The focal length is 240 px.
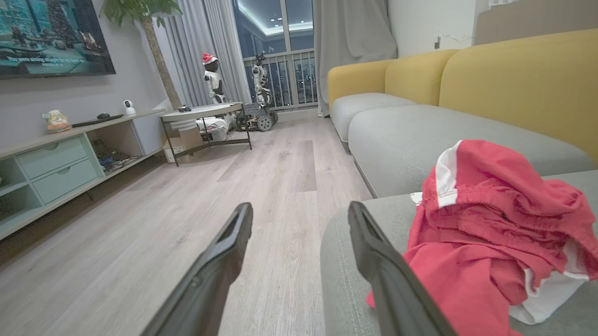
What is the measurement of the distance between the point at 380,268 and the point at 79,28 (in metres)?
2.719

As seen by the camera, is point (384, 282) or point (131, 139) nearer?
point (384, 282)

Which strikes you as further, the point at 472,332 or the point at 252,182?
the point at 252,182

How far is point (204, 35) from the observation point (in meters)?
3.316

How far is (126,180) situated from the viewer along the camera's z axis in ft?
6.760

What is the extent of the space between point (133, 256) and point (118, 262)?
60mm

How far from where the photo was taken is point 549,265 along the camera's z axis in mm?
239

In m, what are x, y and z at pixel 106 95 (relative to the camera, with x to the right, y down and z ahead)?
(-1.701, -0.640, 2.116)

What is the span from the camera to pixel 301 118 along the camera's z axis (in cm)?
370.2

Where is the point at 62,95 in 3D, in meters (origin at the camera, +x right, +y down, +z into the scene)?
(-1.731, -0.531, 1.722)

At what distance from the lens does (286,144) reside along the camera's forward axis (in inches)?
96.40

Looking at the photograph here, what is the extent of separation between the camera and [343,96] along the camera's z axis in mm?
2715

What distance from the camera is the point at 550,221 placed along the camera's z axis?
249mm

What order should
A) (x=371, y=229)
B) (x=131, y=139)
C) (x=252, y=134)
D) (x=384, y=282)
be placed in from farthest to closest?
1. (x=252, y=134)
2. (x=131, y=139)
3. (x=371, y=229)
4. (x=384, y=282)

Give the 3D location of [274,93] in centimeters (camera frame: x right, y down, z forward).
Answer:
(-38.9, -119.2, 393.2)

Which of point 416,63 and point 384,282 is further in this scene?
point 416,63

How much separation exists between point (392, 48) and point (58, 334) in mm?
3686

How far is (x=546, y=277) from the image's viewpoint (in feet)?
0.783

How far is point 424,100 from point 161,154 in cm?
253.5

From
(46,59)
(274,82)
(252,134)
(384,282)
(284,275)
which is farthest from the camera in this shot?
(274,82)

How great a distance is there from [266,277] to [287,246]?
0.534 feet

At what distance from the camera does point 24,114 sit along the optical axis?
4.817ft

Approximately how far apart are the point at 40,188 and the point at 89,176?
0.295m
